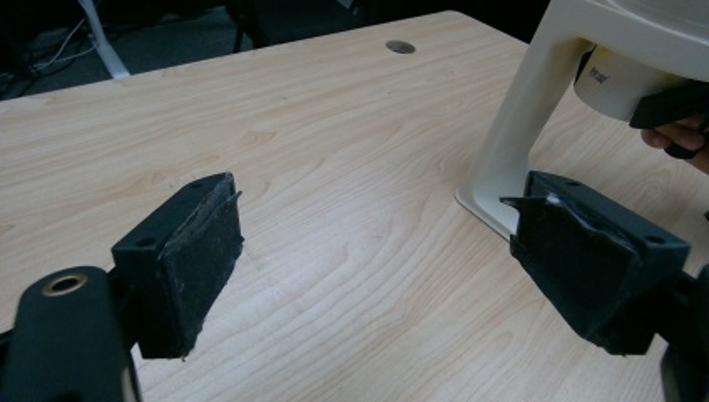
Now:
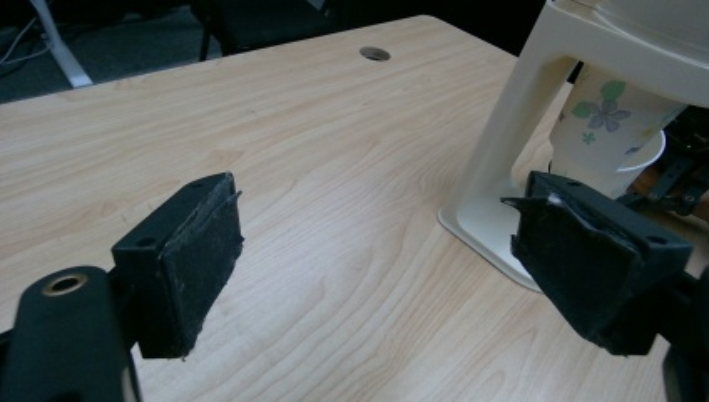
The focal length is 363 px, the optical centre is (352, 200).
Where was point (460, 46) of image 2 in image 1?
[485, 40]
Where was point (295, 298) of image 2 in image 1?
[320, 259]
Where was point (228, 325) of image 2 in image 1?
[261, 278]
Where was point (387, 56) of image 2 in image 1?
[412, 49]
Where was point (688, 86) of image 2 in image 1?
[687, 60]
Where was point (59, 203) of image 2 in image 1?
[117, 171]
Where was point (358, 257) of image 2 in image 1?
[379, 227]
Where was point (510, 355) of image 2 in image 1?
[519, 319]
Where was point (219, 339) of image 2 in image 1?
[254, 288]
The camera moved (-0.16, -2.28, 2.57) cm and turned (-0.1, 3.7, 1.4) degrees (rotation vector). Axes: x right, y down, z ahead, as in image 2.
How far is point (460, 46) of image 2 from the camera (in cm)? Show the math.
Match in image 1: (485, 40)
Lens distortion: small
Corrected for the turn = (485, 40) rotated by (0.1, -3.7, -1.4) degrees = (455, 40)
Shift in y = 40 − 46 = -6 px, too small to triangulate
Estimated depth ≈ 65.5 cm
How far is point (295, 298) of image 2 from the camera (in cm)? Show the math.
Match in image 1: (320, 259)
Lens distortion: small
Corrected for the turn = (320, 259) rotated by (0.1, -3.7, -1.4) degrees = (298, 260)
Shift in y = 260 − 298 = -38 px
Pixels from centre = 260 − 200 = 60 px
Depth = (focal length × move down − pixels from centre × move ahead) ÷ shift = (363 × (-2.28) − 60 × 2.57) ÷ (-38) = (-827.64 − 154.2) ÷ (-38) = -981.84 ÷ (-38) = 25.8 cm
